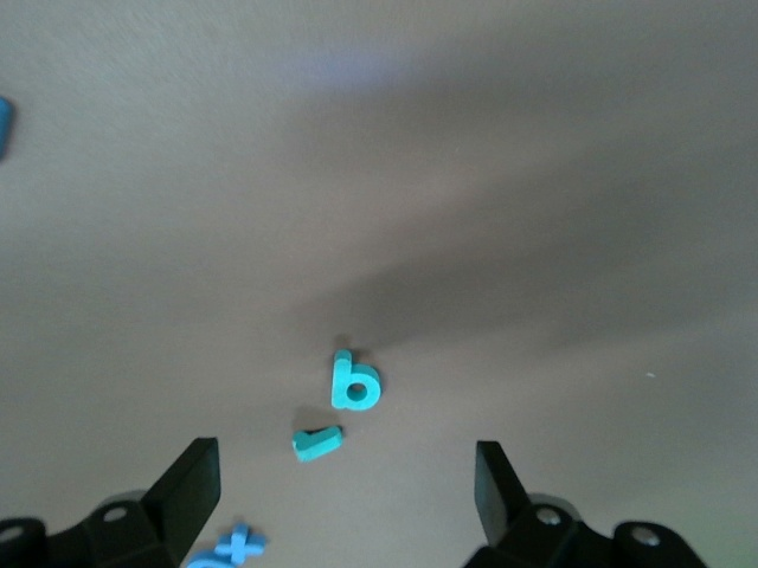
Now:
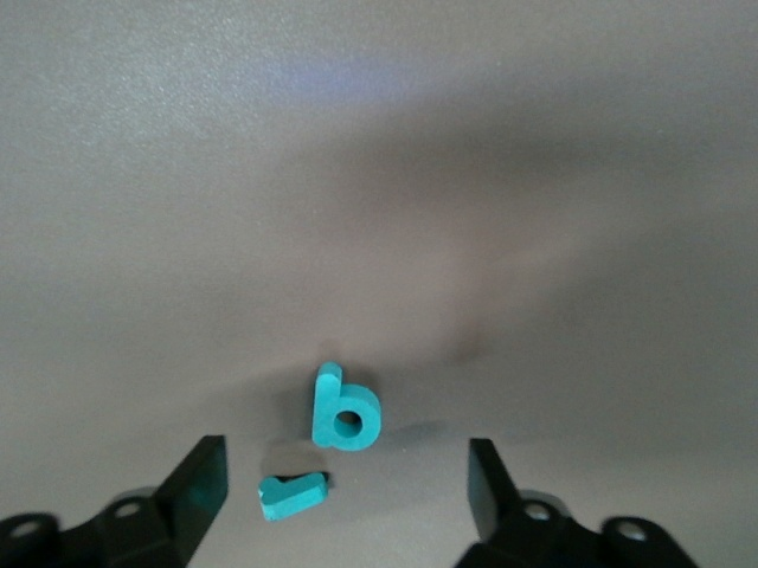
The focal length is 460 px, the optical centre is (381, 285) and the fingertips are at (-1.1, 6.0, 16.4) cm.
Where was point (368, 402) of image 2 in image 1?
[372, 376]
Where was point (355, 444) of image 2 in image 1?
[363, 405]
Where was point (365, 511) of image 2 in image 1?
[370, 452]
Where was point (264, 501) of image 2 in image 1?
[297, 448]
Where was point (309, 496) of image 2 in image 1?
[330, 443]
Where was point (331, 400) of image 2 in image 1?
[344, 376]
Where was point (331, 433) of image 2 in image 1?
[344, 399]
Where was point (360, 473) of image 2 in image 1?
[366, 425]
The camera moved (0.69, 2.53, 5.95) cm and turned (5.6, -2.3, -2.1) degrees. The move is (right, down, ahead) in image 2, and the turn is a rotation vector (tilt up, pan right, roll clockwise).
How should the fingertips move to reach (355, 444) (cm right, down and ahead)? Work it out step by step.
Same point in image 1: (363, 405)
Lens distortion: small
Without the rotation = (363, 405) rotated by (-5.6, 2.3, 2.1) degrees = (376, 454)
Disparity in x = 376 − 355 = 21 px
Pixels from centre = 376 − 381 = -5 px
Depth = (focal length × move right − pixels from centre × move ahead) ÷ disparity = (460 × 0.69 − (-5) × 5.95) ÷ 21 = (317.4 − (-29.75)) ÷ 21 = 347.15 ÷ 21 = 16.5 cm
Right of the camera = (x − centre x) × depth ÷ focal length = (355 − 381) × 16.5 ÷ 460 = -0.9 cm
Down from the camera = (y − centre y) × depth ÷ focal length = (444 − 285) × 16.5 ÷ 460 = 5.7 cm
Offset = (right, down, depth) − fingertips = (-0.9, 5.7, 16.5) − (-1.1, 6.0, 16.4) = (0.2, -0.3, 0.1) cm
If I closed now, would that point be between the fingertips? yes
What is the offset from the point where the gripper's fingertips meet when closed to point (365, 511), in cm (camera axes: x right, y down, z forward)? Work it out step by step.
Same point in image 1: (370, 452)
Lens distortion: small
Without the rotation = (370, 452) rotated by (-5.6, 2.3, 2.1) degrees = (381, 505)
Disparity in x = 381 − 365 = 16 px
Pixels from centre = 381 − 381 = 0 px
Depth = (focal length × move right − pixels from centre × move ahead) ÷ disparity = (460 × 0.69 − 0 × 5.95) ÷ 16 = (317.4 − 0) ÷ 16 = 317.4 ÷ 16 = 19.8 cm
Right of the camera = (x − centre x) × depth ÷ focal length = (365 − 381) × 19.8 ÷ 460 = -0.7 cm
Down from the camera = (y − centre y) × depth ÷ focal length = (511 − 285) × 19.8 ÷ 460 = 9.7 cm
Offset = (right, down, depth) − fingertips = (-0.7, 9.7, 19.8) − (-1.1, 6.0, 16.4) = (0.4, 3.7, 3.4) cm
If I closed now, would that point be between the fingertips? no
